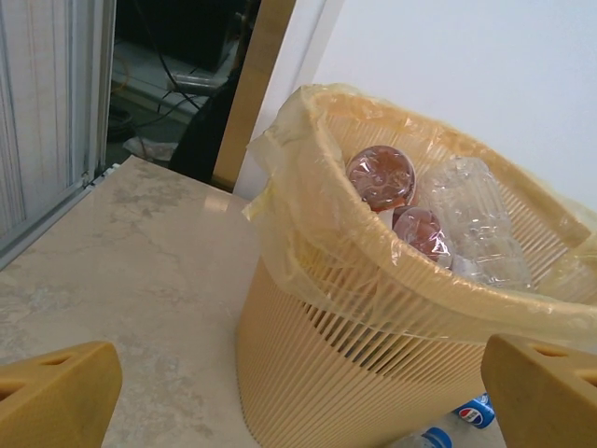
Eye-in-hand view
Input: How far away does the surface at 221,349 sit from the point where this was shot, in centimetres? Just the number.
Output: 43.6
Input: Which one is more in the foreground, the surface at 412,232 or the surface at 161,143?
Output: surface at 412,232
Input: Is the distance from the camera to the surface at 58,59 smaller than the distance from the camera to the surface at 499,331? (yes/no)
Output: No.
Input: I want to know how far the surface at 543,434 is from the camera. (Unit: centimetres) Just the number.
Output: 7.1
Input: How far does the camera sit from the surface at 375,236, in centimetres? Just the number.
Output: 18.9
